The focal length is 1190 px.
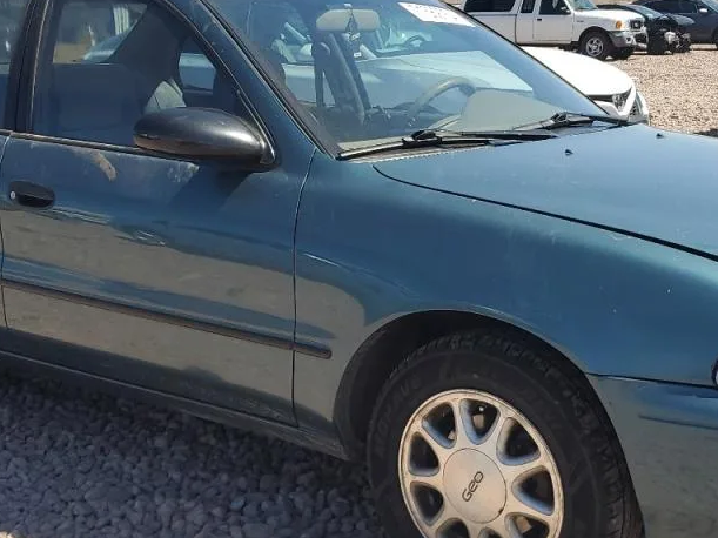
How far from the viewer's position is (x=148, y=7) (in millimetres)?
3706

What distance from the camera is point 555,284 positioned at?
2743 mm

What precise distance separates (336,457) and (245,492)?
36 cm

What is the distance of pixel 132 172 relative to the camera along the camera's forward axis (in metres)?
3.52

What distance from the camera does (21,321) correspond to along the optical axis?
3.91 metres

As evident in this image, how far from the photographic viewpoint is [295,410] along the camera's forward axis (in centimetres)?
327

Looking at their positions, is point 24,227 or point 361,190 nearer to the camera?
point 361,190

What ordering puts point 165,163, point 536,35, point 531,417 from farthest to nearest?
1. point 536,35
2. point 165,163
3. point 531,417

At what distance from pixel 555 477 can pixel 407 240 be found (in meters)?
0.69

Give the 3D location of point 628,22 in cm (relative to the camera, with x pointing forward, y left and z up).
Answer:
(2853, -644, 587)

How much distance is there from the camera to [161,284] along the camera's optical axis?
345 cm

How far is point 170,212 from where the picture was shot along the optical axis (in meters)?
3.40

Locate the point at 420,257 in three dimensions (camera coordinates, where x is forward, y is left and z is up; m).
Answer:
(2.94, -0.15, 0.03)

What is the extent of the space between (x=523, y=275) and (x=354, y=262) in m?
0.48

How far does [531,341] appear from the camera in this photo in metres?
2.82

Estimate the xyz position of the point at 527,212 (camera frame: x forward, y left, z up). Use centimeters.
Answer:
(290, -41, 14)

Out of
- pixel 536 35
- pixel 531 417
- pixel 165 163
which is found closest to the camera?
pixel 531 417

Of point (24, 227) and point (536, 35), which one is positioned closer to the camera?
point (24, 227)

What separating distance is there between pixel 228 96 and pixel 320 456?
1.30m

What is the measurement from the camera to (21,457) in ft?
13.5

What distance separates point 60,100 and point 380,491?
165 cm

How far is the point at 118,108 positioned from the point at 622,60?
2662cm

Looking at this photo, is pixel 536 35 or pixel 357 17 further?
pixel 536 35
